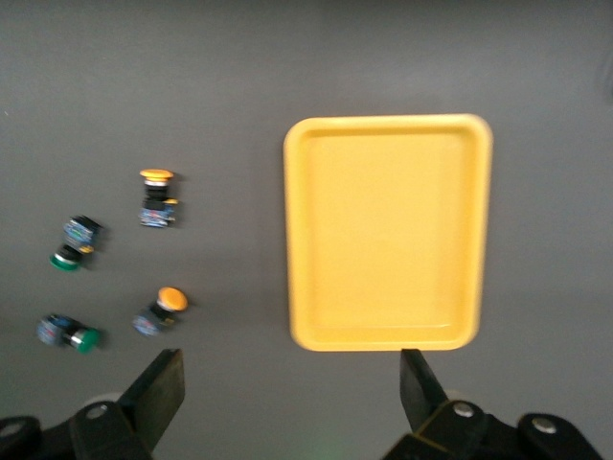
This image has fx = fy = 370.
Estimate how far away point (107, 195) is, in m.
0.545
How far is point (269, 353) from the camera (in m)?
0.593
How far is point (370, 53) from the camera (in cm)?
48.4
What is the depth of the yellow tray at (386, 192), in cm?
53.0
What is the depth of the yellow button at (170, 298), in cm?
53.6
